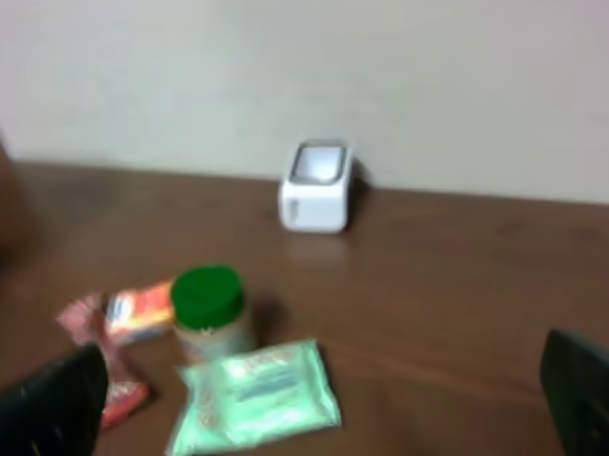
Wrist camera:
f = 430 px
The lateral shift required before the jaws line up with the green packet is 4cm left.
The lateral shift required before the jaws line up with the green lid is 9cm left.
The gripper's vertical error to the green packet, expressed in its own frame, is 20cm down.
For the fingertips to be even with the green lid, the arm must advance 21cm.
